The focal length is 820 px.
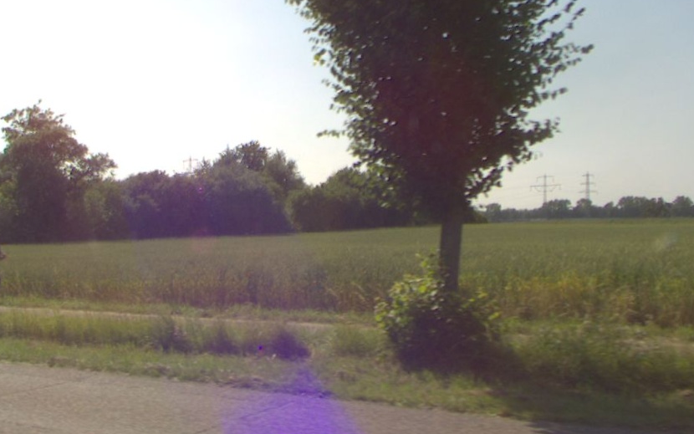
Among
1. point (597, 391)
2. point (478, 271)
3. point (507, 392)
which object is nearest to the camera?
point (507, 392)

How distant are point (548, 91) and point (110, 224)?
54.2 metres

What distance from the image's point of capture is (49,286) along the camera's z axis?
19.9m

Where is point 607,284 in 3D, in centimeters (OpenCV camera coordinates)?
(456, 117, 1555)

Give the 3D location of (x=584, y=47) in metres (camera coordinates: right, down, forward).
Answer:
(2.70, -1.89, 10.15)

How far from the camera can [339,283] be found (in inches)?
670

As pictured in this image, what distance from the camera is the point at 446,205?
10.3 metres

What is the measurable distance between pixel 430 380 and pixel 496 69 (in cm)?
345

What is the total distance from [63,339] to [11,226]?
147ft

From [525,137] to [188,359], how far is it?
16.1ft

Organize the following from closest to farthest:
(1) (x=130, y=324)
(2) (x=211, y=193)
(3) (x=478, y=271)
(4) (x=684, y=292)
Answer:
(1) (x=130, y=324) < (4) (x=684, y=292) < (3) (x=478, y=271) < (2) (x=211, y=193)

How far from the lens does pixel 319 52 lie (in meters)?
10.3

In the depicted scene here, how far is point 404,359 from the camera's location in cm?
1003

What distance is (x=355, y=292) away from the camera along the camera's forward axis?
1674 cm

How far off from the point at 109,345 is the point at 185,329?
3.88 ft

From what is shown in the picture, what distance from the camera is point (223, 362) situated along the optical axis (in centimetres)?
990

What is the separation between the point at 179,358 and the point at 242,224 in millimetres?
66241

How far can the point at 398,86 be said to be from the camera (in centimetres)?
1005

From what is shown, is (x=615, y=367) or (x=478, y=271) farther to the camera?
(x=478, y=271)

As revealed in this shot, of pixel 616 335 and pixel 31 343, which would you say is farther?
pixel 31 343

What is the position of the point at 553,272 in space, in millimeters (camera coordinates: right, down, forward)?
(3600, 956, 15428)

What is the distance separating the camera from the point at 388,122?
1038cm

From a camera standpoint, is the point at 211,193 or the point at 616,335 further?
the point at 211,193
